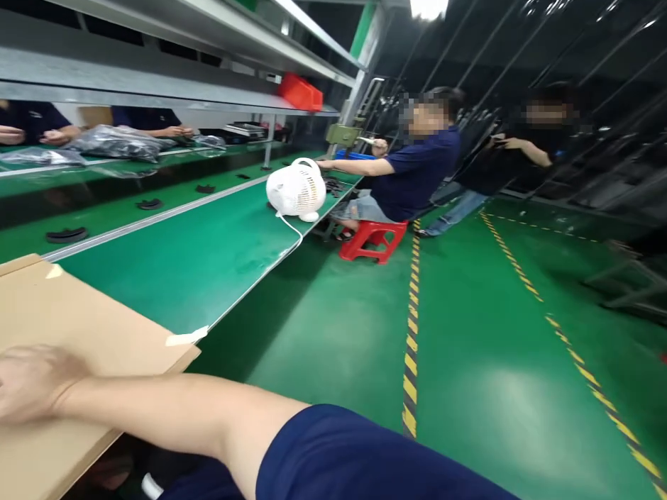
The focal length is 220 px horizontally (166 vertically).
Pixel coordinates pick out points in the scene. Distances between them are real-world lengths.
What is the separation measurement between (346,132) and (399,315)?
1512mm

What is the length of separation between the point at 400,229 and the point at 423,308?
76.5 centimetres

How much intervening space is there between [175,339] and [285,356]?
2.703ft

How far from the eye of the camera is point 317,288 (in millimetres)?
1407

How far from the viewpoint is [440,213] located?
2.553 metres

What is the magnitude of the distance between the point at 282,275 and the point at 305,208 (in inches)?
29.81

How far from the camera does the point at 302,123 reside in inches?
184.95

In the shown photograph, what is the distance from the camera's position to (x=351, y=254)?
1.814 m

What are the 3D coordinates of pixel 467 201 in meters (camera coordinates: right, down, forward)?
(1.150, -0.573, 2.311)

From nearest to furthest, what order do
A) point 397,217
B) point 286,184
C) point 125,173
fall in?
point 286,184 < point 125,173 < point 397,217

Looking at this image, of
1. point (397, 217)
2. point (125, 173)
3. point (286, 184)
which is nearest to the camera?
point (286, 184)

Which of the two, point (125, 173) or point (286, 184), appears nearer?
point (286, 184)

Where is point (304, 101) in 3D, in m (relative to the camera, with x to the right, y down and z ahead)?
(-0.152, -0.976, 1.092)

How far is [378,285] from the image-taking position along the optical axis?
1681 millimetres

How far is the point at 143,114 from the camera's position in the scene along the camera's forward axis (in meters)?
1.221

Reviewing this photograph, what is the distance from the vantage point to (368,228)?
1.747 meters

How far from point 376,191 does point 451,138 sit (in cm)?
48.1

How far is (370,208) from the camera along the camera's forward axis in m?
1.556

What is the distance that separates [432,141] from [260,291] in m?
1.305

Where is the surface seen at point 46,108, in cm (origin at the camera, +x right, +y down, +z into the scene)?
(-136.4, -90.5, 78.3)

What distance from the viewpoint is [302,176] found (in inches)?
27.11

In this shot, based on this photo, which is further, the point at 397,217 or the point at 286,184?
the point at 397,217
